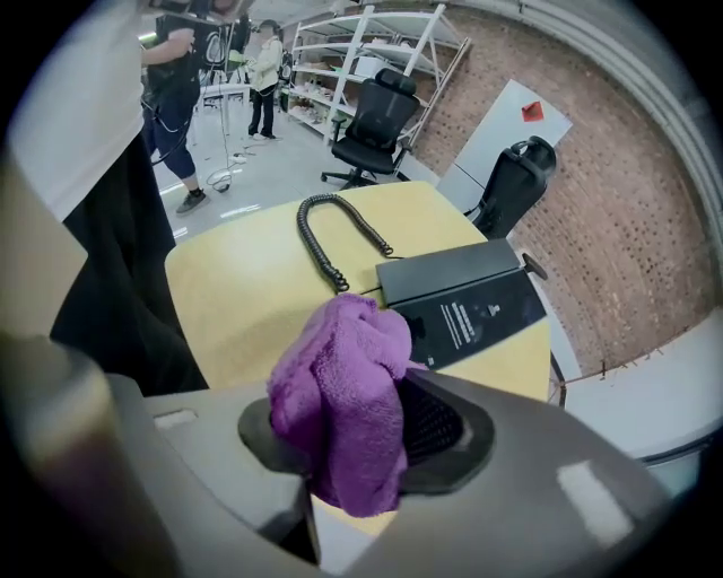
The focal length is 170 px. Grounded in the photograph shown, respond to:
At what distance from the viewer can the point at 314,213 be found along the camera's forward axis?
21.6 cm

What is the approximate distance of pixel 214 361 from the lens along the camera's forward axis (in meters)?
0.100

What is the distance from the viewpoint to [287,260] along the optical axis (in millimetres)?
168

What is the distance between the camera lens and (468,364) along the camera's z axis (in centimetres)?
18.6

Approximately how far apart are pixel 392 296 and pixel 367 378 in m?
0.096

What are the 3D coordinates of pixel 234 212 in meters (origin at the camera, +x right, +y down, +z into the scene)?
(-0.943, -0.518, 0.999)

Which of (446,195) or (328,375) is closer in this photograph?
(328,375)

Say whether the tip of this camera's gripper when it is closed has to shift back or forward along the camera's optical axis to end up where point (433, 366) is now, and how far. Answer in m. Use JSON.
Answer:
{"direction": "forward", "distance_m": 0.029}

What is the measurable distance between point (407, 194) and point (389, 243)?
0.606 ft

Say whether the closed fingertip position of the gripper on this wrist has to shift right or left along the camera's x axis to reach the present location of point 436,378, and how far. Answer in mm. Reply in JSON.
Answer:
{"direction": "right", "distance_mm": 44}

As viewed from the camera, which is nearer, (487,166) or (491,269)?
(491,269)

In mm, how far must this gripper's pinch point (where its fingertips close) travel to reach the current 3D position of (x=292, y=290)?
92

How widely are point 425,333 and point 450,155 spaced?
220.0cm

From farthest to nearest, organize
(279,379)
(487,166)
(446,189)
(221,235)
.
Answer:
(446,189) > (487,166) > (221,235) > (279,379)

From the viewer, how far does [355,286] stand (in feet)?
0.597

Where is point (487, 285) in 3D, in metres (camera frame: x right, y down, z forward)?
(0.134, 0.001, 0.164)

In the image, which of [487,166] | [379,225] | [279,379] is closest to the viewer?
[279,379]

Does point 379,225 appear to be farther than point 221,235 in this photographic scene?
Yes

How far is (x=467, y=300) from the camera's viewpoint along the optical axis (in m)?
0.158

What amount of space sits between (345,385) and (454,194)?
160.9 cm

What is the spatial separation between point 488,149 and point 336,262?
149.5cm

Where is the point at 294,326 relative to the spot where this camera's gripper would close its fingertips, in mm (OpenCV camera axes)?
(-54, -16, 32)

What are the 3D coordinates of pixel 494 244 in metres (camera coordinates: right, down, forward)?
(0.163, -0.051, 0.184)

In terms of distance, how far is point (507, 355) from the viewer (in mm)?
226

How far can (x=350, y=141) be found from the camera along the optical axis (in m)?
1.187

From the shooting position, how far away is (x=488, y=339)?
14.2cm

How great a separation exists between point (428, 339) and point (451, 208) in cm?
41.0
